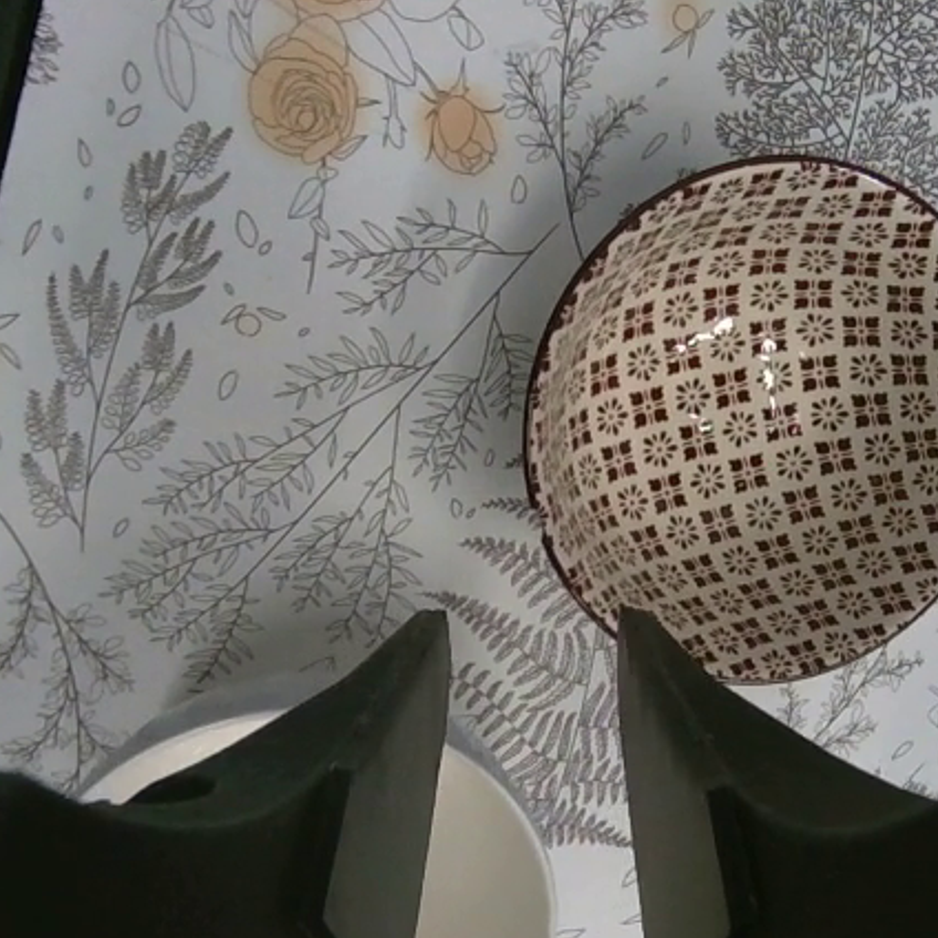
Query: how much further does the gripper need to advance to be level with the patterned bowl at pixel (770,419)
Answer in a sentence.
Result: The patterned bowl at pixel (770,419) lies ahead of the gripper tips, along the gripper axis, by 0.095 m.
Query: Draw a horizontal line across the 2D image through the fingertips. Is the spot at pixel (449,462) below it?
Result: Nope.
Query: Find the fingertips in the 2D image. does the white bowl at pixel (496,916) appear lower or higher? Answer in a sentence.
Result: In the 2D image, the white bowl at pixel (496,916) appears lower than the fingertips.
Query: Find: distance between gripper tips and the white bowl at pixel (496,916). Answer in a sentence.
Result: Right now, the white bowl at pixel (496,916) is 0.107 m from the gripper tips.
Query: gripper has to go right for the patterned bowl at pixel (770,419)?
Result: yep
